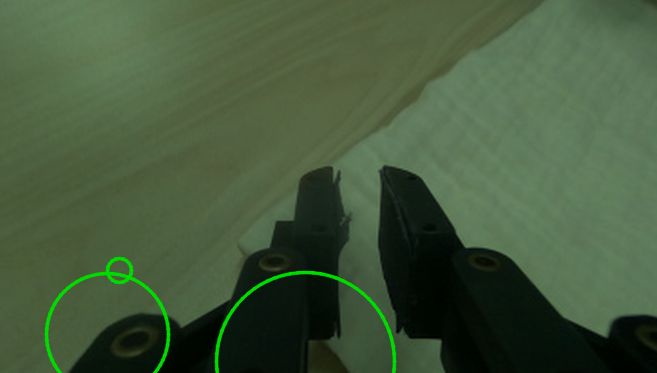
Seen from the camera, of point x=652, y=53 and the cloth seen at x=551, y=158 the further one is point x=652, y=53.
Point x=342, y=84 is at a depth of 17.7 cm.
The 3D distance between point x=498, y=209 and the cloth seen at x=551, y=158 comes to 4.2 cm.
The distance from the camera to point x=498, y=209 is 15.4 cm.
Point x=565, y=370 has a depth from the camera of 4.5 cm.
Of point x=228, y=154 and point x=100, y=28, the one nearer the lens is point x=228, y=154.
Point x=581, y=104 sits 19.6 cm from the camera.
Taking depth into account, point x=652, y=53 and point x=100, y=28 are 29.9 cm apart.
